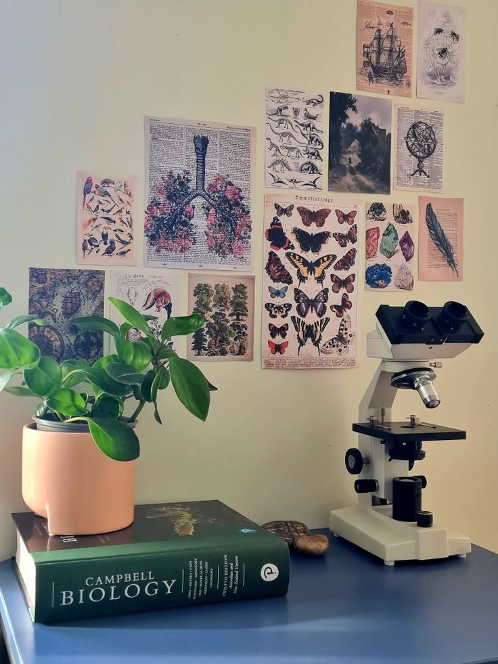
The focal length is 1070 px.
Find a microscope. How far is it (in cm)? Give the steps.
Position in the image: (402, 442)
Edge pixels: (386, 564), (421, 302)
Size in pixels = sqrt((421 - 386)^2 + (564 - 302)^2) = 264 px
Physical size ≈ 33.5 cm
Depth = focal length * physical size / size in pixels = 1070 * 33.5 / 264 = 135.8 cm
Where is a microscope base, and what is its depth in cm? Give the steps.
Position in the image: (394, 535)
Edge pixels: (331, 520), (469, 552)
Size in pixels = sqrt((469 - 331)^2 + (552 - 520)^2) = 142 px
Physical size ≈ 17.8 cm
Depth = focal length * physical size / size in pixels = 1070 * 17.8 / 142 = 134.1 cm
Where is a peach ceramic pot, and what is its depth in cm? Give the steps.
Position in the image: (75, 482)
Edge pixels: (22, 443), (129, 523)
Size in pixels = sqrt((129 - 22)^2 + (523 - 443)^2) = 134 px
Physical size ≈ 15.2 cm
Depth = focal length * physical size / size in pixels = 1070 * 15.2 / 134 = 121.4 cm
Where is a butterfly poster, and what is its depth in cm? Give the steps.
Position in the image: (309, 282)
Edge pixels: (309, 367), (310, 197)
Size in pixels = sqrt((310 - 309)^2 + (367 - 197)^2) = 170 px
Physical size ≈ 23.8 cm
Depth = focal length * physical size / size in pixels = 1070 * 23.8 / 170 = 149.8 cm
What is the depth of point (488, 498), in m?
1.60
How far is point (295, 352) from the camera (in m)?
1.49
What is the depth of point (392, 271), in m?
1.54
